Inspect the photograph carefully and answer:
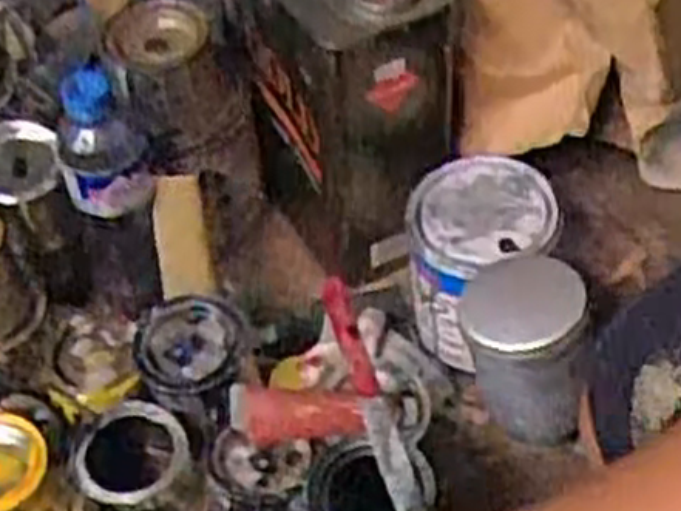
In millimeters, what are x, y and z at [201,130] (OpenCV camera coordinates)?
(-98, -88, 878)

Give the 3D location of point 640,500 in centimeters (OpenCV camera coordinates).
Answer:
(8.1, 6.6, 32.9)

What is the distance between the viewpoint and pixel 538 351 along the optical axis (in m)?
0.734

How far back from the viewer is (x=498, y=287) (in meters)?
0.777

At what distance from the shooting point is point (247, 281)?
928 millimetres

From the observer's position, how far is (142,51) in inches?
33.27

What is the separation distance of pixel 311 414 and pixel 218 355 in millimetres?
72

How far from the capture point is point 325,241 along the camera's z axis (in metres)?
0.941

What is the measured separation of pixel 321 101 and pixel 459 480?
284 millimetres

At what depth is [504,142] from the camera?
35.94 inches

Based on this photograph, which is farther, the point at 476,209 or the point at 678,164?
the point at 678,164

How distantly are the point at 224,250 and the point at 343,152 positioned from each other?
4.82 inches

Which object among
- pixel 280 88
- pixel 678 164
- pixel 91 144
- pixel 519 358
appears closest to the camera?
pixel 519 358

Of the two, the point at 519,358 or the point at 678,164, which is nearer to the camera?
the point at 519,358

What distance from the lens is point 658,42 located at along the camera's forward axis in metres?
0.772

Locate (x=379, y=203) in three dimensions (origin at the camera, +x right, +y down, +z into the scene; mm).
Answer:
(28, -38, 903)

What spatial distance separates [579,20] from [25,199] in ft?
1.309

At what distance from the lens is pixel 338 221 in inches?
36.50

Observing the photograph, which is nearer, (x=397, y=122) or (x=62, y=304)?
(x=397, y=122)

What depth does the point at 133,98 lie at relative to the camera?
0.851m

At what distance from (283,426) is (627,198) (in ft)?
1.184

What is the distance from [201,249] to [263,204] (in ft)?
0.204

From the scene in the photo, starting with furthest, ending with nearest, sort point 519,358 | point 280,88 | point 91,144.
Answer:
point 280,88
point 91,144
point 519,358
